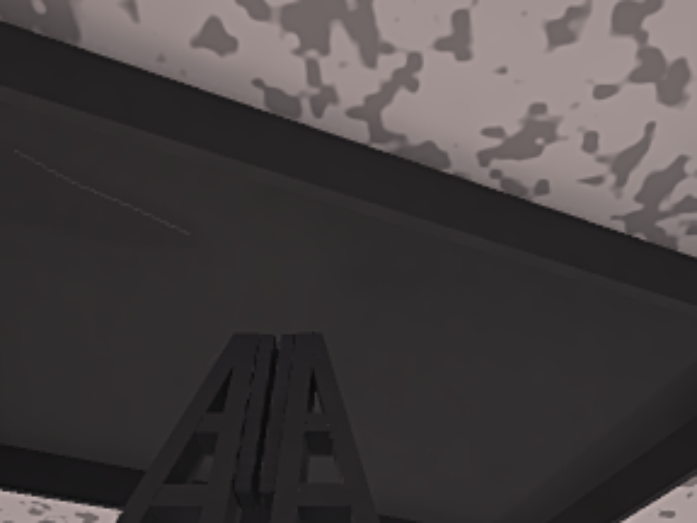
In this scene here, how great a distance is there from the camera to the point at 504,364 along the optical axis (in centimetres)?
13.1

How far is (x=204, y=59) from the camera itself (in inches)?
3.57

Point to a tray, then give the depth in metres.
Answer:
(156,260), 0.115 metres

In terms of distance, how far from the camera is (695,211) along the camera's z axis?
0.104m

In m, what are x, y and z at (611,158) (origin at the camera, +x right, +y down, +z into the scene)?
(0.042, -0.016, 0.098)

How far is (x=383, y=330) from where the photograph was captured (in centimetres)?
12.5

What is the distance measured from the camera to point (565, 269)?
0.314 feet

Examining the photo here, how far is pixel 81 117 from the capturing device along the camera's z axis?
0.082 metres

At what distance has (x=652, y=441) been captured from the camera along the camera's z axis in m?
0.150

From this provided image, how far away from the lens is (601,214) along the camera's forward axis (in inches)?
4.15

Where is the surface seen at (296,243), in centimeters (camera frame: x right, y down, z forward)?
(-0.9, -0.3, 11.0)
